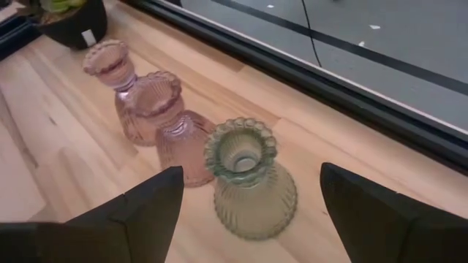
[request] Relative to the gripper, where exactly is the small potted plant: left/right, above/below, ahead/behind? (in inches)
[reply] 9.0 in left; 3.4 in up; 9.9 in forward.
